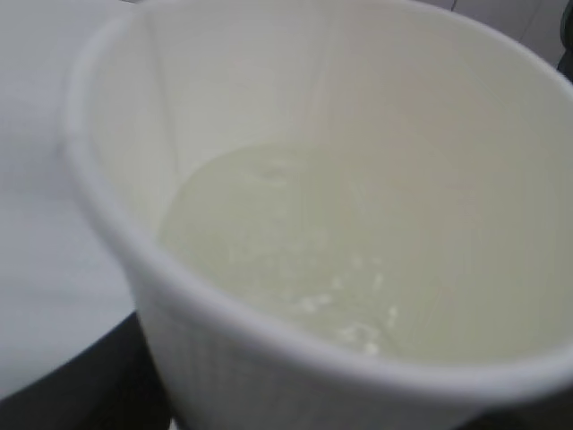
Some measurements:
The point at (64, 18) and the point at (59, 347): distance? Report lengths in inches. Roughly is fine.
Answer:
15
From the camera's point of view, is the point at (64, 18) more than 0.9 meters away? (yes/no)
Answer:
no
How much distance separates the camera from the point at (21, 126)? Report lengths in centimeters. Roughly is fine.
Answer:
33
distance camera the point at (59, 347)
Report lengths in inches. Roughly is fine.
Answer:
8
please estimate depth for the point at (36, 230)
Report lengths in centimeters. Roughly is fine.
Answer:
26
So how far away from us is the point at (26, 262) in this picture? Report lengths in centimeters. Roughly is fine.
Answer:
24
